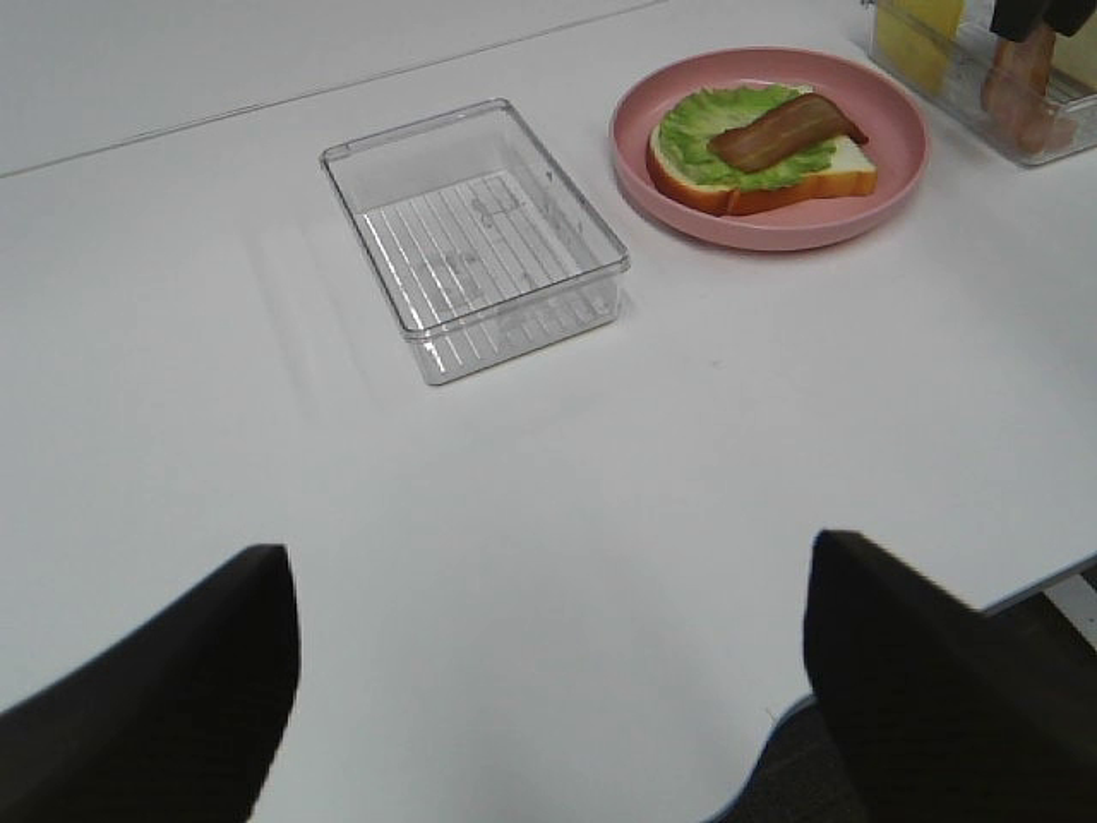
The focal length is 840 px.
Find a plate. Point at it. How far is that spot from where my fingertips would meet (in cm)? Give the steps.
Where the fingertips would meet: pixel (544, 596), depth ≈ 12.1 cm
Plate: pixel (813, 223), depth ≈ 54.1 cm
Ahead = object depth - fingertip depth = 54.1 - 12.1 = 42.0 cm
Right of the fingertips ≈ 17.1 cm
Down from the fingertips ≈ -12.7 cm
Total distance = √(ahead² + right² + down²) = √(42.0² + 17.1² + (-12.7)²) = 47.1 cm
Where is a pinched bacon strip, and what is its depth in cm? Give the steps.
Pixel: (806, 120)
Opposite edges: (711, 150), (844, 116)
Size in pixels = √((844 - 711)² + (150 - 116)²) = 137 px
True size ≈ 9.2 cm
Depth = focal length × true size / size in pixels = 840 × 9.2 / 137 = 56.4 cm
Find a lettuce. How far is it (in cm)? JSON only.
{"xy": [707, 112], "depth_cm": 59.2}
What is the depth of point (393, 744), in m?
0.348
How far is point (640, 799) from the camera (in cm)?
33.0
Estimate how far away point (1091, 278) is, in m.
0.506
